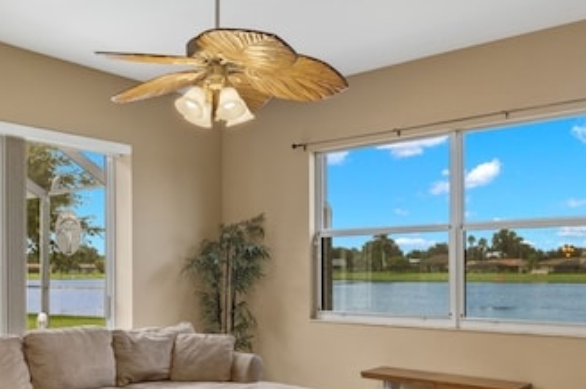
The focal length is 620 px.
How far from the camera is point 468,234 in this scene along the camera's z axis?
4.94 meters

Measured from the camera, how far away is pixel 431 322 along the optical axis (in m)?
4.99

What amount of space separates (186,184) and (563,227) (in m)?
3.22

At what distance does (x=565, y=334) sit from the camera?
4374 mm

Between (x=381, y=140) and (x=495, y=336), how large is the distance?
1831 millimetres

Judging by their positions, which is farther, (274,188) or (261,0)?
(274,188)

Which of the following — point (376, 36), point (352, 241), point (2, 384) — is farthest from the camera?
point (352, 241)

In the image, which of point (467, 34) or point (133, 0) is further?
point (467, 34)

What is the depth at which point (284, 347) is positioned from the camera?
5648 mm

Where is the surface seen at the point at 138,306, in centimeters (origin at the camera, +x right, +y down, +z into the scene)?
(-137, 99, 529)

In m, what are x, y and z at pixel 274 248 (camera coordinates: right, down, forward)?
(-0.19, 0.52, 5.82)

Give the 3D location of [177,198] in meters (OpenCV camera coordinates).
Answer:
(-1.09, 0.05, 5.77)

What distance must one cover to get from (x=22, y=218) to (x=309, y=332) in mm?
2640

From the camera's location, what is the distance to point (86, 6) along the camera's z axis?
3923 millimetres

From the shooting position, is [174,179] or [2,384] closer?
[2,384]

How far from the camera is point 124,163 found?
5.41m

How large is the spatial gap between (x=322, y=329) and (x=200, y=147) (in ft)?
6.96

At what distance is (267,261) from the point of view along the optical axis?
5.83 m

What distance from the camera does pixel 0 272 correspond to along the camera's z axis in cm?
442

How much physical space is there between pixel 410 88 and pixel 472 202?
105 centimetres

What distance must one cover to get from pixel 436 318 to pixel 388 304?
0.45 meters

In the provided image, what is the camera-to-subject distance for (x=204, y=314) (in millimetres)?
5829

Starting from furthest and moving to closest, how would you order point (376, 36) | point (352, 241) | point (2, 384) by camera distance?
point (352, 241)
point (376, 36)
point (2, 384)
